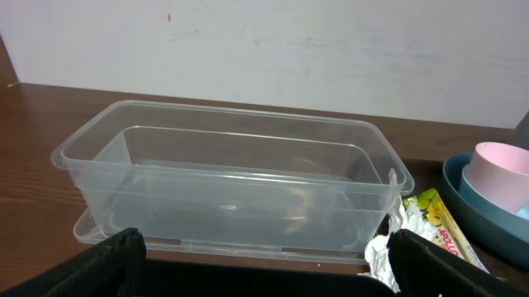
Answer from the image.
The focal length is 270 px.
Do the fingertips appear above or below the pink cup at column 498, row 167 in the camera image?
below
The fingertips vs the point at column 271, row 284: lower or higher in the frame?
higher
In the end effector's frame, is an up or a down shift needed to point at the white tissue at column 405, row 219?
down
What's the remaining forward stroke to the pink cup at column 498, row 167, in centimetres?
18.8
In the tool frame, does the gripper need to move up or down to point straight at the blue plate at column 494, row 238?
down
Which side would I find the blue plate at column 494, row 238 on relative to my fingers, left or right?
right
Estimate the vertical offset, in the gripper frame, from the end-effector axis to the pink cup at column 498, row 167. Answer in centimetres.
down by 7.7
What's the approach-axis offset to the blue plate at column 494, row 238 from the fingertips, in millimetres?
145
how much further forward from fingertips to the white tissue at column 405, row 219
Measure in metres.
0.142
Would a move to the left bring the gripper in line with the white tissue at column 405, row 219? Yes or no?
no
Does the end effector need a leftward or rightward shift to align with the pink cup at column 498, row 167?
right
